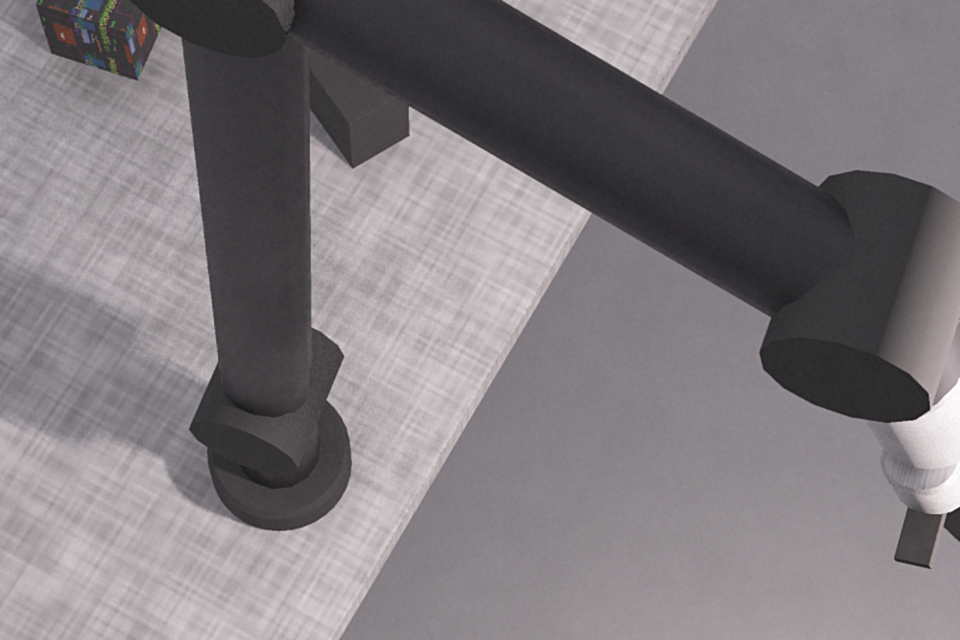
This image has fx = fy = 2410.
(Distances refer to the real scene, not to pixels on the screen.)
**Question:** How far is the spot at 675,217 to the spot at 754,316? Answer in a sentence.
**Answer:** The distance separating the spot at 675,217 and the spot at 754,316 is roughly 1.51 m.

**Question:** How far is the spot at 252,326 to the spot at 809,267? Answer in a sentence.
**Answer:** The distance separating the spot at 252,326 and the spot at 809,267 is roughly 0.45 m.

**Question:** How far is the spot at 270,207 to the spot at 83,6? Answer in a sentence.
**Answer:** The distance separating the spot at 270,207 and the spot at 83,6 is roughly 0.59 m.

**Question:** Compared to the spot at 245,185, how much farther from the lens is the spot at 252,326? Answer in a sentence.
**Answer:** Measured from the camera, the spot at 252,326 sits behind the spot at 245,185 by 0.18 m.

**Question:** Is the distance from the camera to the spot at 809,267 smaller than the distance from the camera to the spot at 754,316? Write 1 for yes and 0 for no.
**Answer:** 1

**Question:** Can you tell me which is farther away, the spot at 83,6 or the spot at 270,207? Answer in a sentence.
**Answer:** Between the spot at 83,6 and the spot at 270,207, the more distant from the lens is the spot at 83,6.

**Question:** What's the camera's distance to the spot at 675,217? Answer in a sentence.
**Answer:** The camera depth at the spot at 675,217 is 1.01 m.

